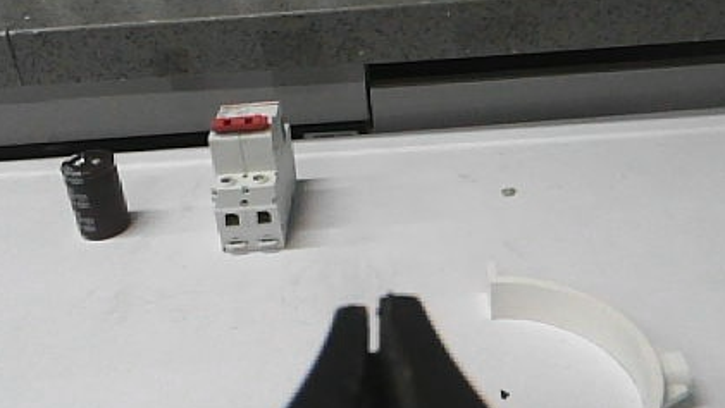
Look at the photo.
Question: How far off is the small dark cylinder located at (93, 195) from whoever took this picture?
Answer: Approximately 49 cm.

Question: how long the small dark cylinder located at (93, 195) in real life
Answer: I'd guess 5 cm.

